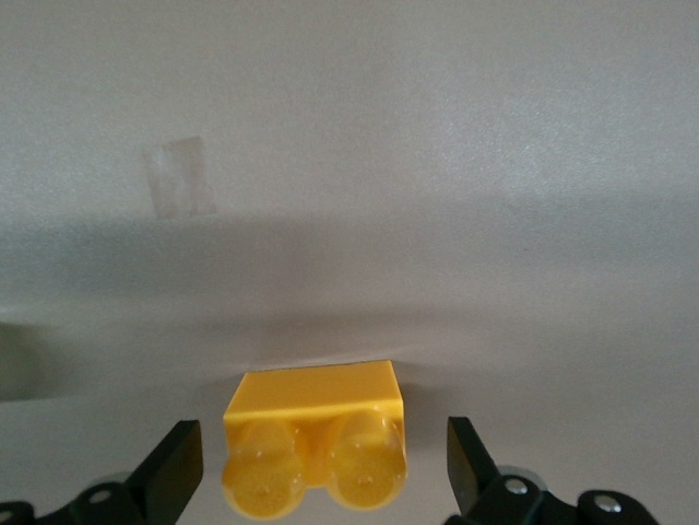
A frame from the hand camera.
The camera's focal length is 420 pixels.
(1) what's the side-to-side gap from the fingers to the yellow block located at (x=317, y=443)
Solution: left 0.2 centimeters
